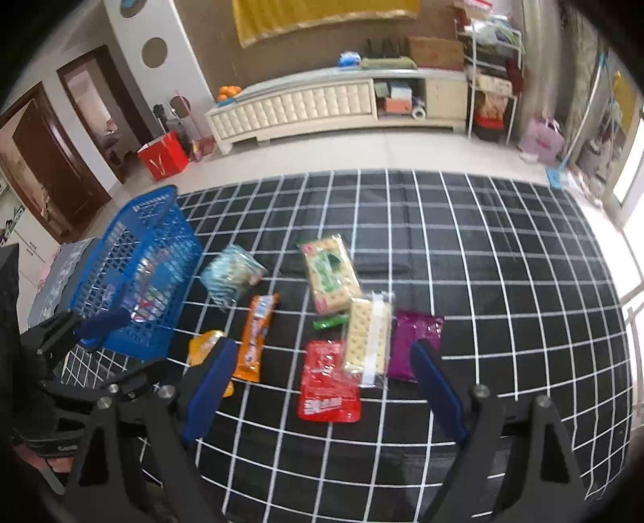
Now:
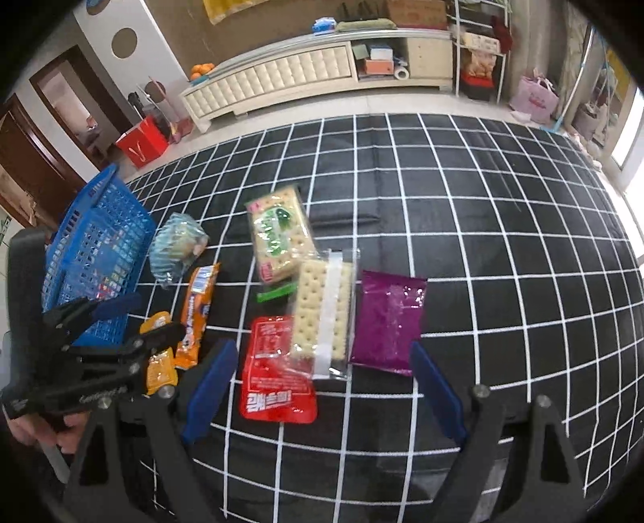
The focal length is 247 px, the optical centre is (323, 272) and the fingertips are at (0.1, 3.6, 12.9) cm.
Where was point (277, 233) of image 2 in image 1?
[329, 274]
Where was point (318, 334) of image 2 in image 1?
[366, 355]
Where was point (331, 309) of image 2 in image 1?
[375, 336]
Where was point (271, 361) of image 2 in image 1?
[325, 375]
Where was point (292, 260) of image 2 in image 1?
[343, 298]
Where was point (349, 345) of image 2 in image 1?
[386, 364]
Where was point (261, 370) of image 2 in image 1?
[317, 382]
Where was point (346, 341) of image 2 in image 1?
[384, 360]
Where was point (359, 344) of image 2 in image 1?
[393, 363]
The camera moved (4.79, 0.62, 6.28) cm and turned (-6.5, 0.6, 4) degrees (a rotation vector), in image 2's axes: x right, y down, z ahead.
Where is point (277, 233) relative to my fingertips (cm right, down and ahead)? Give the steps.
Same point in image 1: (329, 274)
Lens distortion: small
Without the rotation = (329, 274) rotated by (6.5, -0.6, -4) degrees = (326, 246)
Disparity in x = 326 − 277 = 49 px
Pixels from centre = 326 − 323 = 3 px
Depth = (focal length × move right − pixels from centre × move ahead) / disparity = (247 × 4.79 − 3 × 6.28) / 49 = (1183.13 − 18.84) / 49 = 1164.29 / 49 = 23.8 cm
Right of the camera ≈ -4.5 cm
Down from the camera ≈ -3.9 cm
Offset = (right, down, depth) − fingertips = (-4.5, -3.9, 23.8) − (0.1, 3.6, 12.9) = (-4.6, -7.5, 10.9) cm
If I closed now, would that point be between the fingertips? no
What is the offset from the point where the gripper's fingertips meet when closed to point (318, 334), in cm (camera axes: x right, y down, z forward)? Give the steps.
Same point in image 1: (366, 355)
Lens distortion: small
Without the rotation = (366, 355) rotated by (6.5, -0.6, -4) degrees = (367, 322)
Disparity in x = 367 − 318 = 49 px
Pixels from centre = 367 − 323 = 44 px
Depth = (focal length × move right − pixels from centre × move ahead) / disparity = (247 × 4.79 − 44 × 6.28) / 49 = (1183.13 − 276.32) / 49 = 906.81 / 49 = 18.5 cm
Right of the camera = (x − centre x) × depth / focal length = (318 − 323) × 18.5 / 247 = -0.4 cm
Down from the camera = (y − centre y) × depth / focal length = (334 − 272) × 18.5 / 247 = 4.6 cm
Offset = (right, down, depth) − fingertips = (-0.4, 4.6, 18.5) − (0.1, 3.6, 12.9) = (-0.5, 1.0, 5.6) cm
If I closed now, would that point be between the fingertips? no
